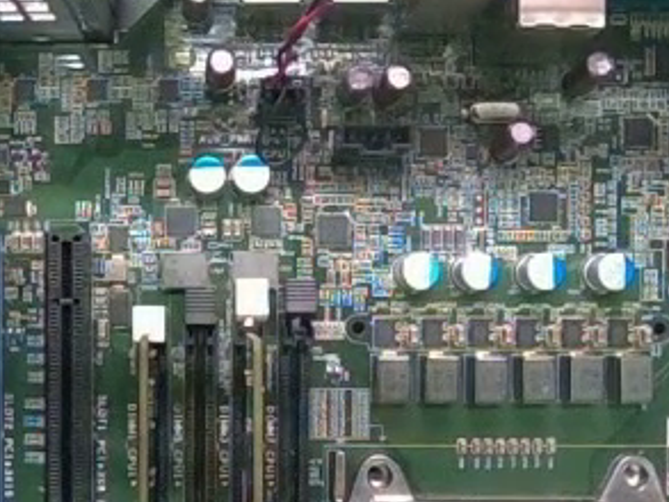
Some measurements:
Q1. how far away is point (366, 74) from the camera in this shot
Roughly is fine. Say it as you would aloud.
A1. one hundred ninety-three millimetres

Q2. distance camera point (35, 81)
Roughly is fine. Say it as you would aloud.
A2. one hundred ninety-five millimetres

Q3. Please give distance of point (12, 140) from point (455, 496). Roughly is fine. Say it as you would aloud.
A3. one hundred twenty-five millimetres

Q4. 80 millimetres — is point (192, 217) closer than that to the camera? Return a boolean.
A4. false

